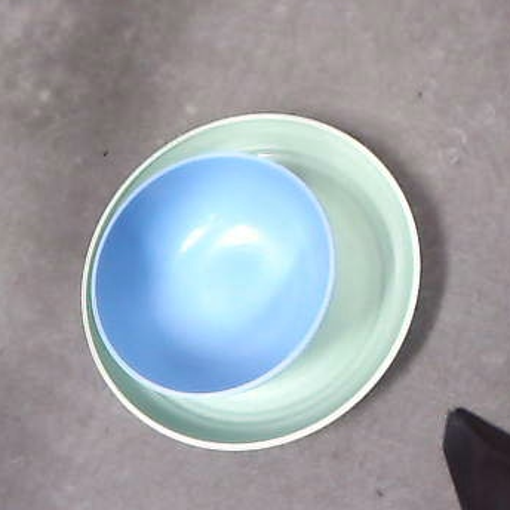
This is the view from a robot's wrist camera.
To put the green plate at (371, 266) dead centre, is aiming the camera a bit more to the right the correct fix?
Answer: Yes
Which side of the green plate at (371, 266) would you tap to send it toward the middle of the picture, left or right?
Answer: Right
